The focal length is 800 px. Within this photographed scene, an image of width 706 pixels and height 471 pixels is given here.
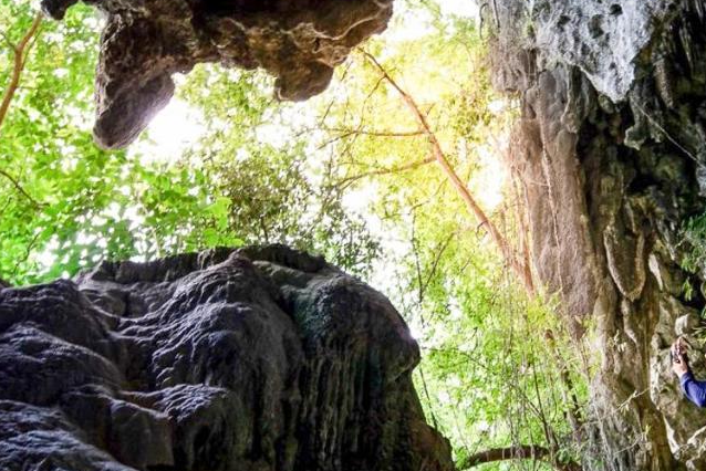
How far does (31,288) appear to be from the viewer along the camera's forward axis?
5.51 m

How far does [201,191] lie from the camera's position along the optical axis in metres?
9.26

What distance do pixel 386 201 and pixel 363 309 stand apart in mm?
5345

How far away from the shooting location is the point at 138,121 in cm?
739

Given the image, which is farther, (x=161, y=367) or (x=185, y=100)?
(x=185, y=100)

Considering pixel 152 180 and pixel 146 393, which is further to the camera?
pixel 152 180

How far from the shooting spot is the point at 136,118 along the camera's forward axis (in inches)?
290

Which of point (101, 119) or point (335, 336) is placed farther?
point (101, 119)

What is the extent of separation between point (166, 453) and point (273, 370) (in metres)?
0.93

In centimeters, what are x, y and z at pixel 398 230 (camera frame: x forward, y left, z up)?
(1078, -64, 6)

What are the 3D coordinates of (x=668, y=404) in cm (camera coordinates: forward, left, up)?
(977, -406, -218)

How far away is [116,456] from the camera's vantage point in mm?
4542

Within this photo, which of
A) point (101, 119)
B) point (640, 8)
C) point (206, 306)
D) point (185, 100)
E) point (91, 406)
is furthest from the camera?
point (185, 100)

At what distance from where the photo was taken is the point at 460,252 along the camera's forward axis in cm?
1101

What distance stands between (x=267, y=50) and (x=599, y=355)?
6033mm

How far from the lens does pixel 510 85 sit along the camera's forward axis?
11.5m

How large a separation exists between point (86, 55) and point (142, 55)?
4293 millimetres

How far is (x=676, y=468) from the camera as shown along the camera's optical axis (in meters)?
9.94

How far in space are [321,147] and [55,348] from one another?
616 centimetres

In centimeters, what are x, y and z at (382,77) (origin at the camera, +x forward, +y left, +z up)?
(1212, -47, 234)

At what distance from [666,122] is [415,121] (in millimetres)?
3874

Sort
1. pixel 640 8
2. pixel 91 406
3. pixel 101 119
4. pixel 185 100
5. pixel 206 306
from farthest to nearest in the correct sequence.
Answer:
pixel 185 100 → pixel 640 8 → pixel 101 119 → pixel 206 306 → pixel 91 406

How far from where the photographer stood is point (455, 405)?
10.8 metres
